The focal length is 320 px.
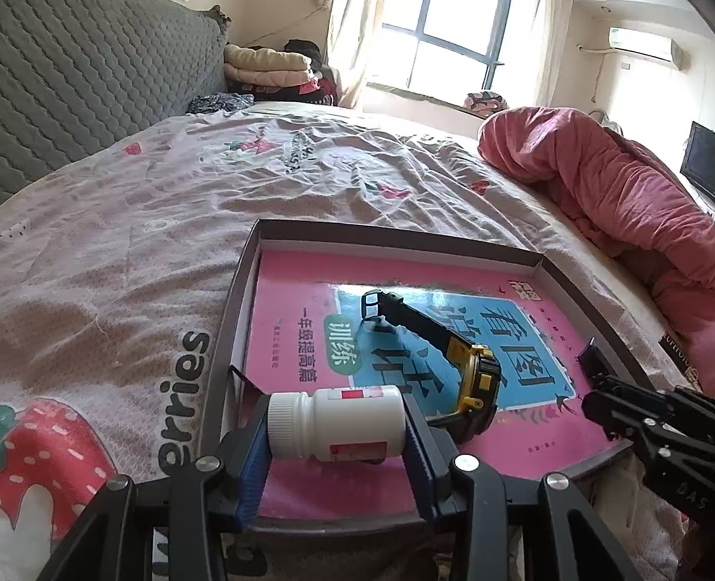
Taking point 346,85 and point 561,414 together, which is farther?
point 346,85

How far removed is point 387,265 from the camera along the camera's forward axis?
27.2 cm

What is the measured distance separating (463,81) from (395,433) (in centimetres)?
387.4

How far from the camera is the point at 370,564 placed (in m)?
0.092

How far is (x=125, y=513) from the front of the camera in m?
0.045

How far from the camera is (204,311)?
7.52 inches

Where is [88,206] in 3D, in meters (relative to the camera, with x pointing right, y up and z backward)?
(-0.316, 0.112, -0.265)

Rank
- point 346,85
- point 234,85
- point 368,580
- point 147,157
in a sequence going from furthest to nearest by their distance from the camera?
1. point 346,85
2. point 234,85
3. point 147,157
4. point 368,580

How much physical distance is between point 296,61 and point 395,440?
1899 mm

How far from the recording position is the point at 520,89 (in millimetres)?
2521

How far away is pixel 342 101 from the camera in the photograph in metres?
2.170

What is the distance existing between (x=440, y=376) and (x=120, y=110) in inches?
37.88

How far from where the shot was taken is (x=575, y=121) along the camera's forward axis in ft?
2.008

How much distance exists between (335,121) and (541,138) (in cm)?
58.3

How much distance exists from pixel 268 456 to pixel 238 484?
0.090ft

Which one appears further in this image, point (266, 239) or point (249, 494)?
point (266, 239)

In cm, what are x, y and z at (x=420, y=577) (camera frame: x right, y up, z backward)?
(2.9, -11.7, -8.8)

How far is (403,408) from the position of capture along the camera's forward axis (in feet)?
0.329

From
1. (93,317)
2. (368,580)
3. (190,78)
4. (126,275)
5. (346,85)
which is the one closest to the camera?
(368,580)

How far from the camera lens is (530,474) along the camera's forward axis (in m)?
0.131

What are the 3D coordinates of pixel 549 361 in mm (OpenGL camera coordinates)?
(152, -51, -211)

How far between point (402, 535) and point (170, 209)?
346mm
